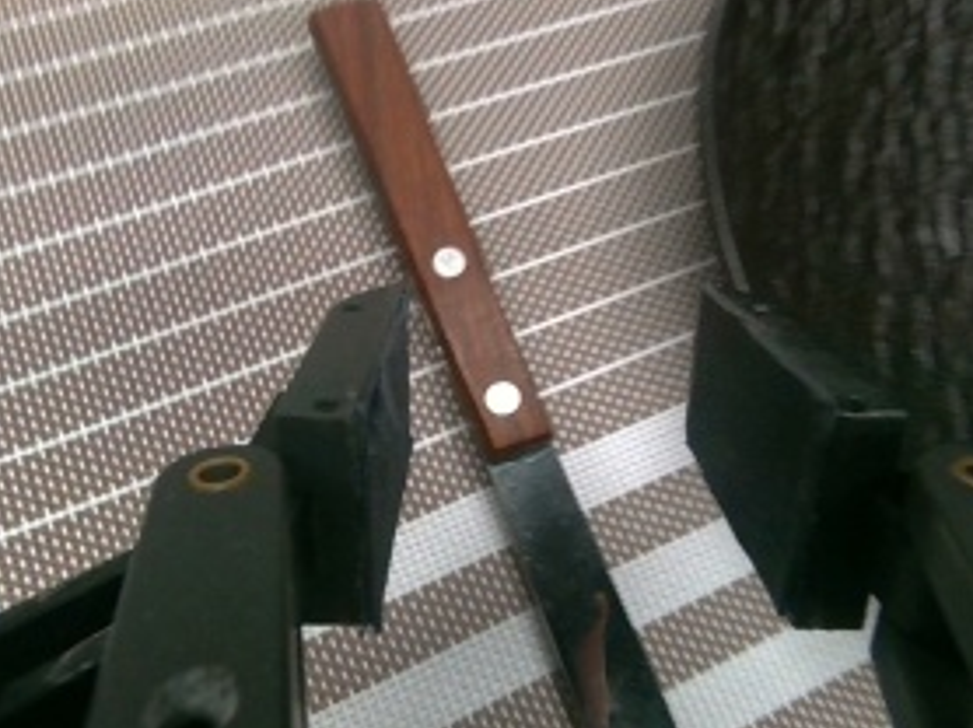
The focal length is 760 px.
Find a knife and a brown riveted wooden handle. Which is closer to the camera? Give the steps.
Knife: at (617, 708), depth ≈ 13.1 cm
Brown riveted wooden handle: at (358, 50), depth ≈ 15.2 cm
Comparison: 13.1 < 15.2
Closer to the camera: knife
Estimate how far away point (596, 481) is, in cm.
14.3
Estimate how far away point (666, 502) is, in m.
0.14
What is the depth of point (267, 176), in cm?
15.4
